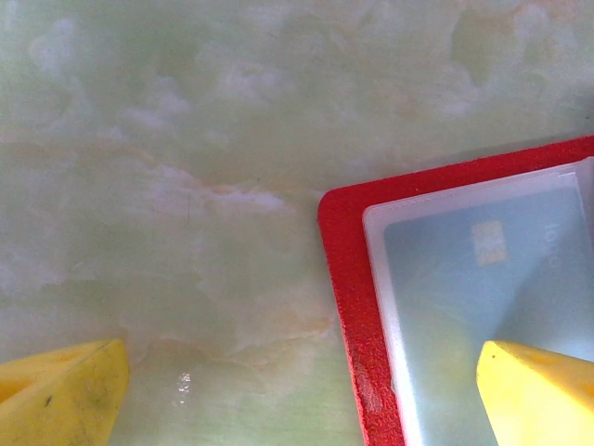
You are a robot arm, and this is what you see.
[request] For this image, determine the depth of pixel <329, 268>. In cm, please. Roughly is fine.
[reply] 10cm
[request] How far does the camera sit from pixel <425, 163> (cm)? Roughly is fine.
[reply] 10cm
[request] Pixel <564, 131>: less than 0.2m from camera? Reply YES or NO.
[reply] YES
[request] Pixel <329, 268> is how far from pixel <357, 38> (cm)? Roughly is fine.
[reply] 6cm
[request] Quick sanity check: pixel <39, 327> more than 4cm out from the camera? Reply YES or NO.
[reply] YES
